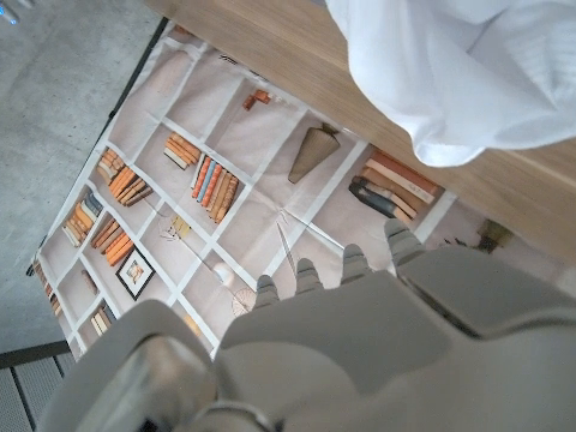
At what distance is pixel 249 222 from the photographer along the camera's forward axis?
56.4cm

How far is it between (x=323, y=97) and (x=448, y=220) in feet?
0.963

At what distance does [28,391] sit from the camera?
1055 mm

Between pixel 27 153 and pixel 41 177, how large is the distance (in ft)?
0.285

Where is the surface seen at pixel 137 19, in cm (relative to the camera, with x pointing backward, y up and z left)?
(-81.9, 57.6, 48.4)

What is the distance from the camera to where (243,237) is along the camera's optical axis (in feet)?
1.838

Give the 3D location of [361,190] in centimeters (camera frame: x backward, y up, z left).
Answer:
(-51.6, 4.3, -13.2)

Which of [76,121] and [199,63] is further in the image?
[76,121]

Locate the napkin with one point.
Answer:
[493,72]

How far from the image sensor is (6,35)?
0.620 metres

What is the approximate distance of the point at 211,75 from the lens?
687mm

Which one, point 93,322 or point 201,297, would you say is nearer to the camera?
point 201,297

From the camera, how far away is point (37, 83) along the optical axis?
27.93 inches

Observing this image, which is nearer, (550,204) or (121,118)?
(550,204)

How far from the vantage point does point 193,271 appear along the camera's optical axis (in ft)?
1.896

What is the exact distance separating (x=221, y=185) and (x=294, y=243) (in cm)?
21.8

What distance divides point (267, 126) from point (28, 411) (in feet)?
5.103

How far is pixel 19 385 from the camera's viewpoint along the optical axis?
1.042 meters
